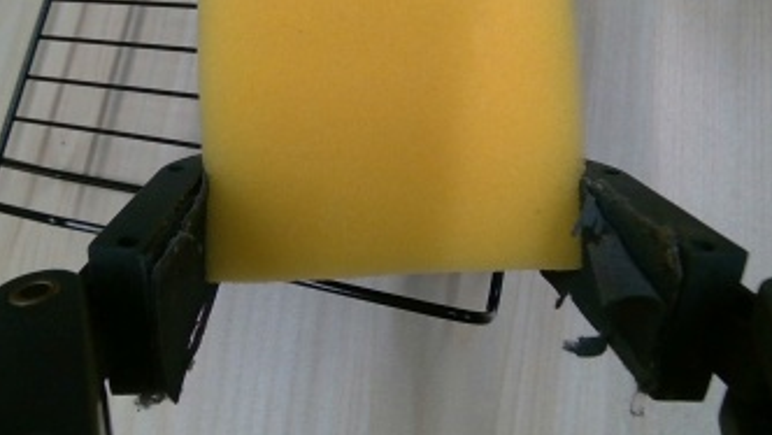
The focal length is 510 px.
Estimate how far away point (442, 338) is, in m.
0.176
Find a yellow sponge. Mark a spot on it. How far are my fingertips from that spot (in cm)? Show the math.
Where the fingertips would meet: at (387, 191), depth ≈ 11.2 cm
Yellow sponge: at (387, 61), depth ≈ 8.5 cm
Forward = object depth - fingertip depth = 8.5 - 11.2 = -2.7 cm
Right of the fingertips ≈ -0.3 cm
Down from the fingertips ≈ -2.3 cm
Distance = √(forward² + right² + down²) = √((-2.7)² + (-0.3)² + (-2.3)²) = 3.6 cm
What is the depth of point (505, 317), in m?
0.172
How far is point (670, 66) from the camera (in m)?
0.180
